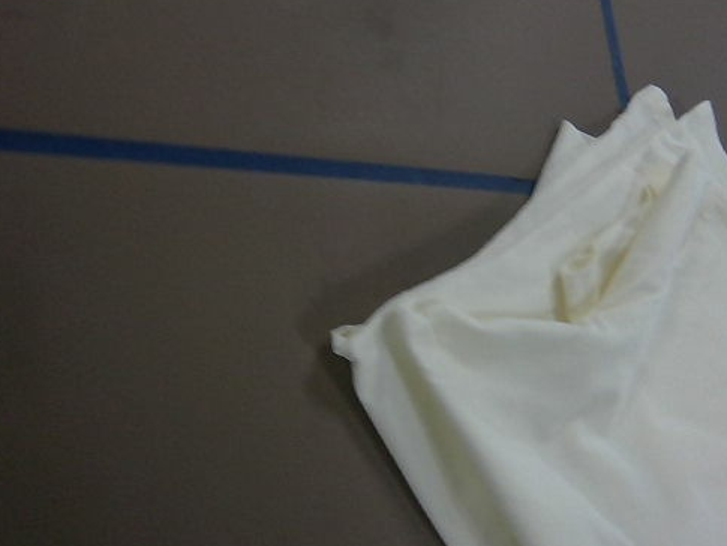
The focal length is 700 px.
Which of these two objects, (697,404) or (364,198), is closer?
(364,198)

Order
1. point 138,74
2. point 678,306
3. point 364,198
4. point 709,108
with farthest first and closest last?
point 709,108, point 678,306, point 364,198, point 138,74

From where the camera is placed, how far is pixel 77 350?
0.304 m

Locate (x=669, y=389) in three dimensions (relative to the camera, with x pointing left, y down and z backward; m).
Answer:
(-0.186, 0.071, -0.425)

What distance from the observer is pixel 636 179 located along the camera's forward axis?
0.453 m

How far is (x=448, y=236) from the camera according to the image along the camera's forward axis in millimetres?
389

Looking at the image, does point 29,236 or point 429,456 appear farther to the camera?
point 429,456

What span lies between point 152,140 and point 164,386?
0.384ft

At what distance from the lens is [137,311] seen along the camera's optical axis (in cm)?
31.7

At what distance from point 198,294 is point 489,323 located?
149 mm

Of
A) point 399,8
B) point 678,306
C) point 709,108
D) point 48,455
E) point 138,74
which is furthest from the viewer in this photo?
point 709,108

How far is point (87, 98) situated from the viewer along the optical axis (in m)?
0.328

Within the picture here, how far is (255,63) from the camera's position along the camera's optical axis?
36.6 centimetres

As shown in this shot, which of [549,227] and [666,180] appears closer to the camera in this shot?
[549,227]

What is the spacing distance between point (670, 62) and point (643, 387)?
242mm

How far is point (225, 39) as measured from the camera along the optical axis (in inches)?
14.23

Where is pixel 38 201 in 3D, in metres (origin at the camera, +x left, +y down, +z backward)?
(0.144, -0.032, -0.310)

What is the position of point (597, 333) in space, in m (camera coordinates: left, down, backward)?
(-0.132, 0.034, -0.394)

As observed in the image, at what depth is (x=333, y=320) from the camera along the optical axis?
0.353 m

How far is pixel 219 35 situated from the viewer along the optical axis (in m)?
0.361

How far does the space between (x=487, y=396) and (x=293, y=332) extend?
0.107 meters

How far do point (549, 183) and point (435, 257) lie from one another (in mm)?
95

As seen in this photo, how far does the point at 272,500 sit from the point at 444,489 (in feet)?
0.287
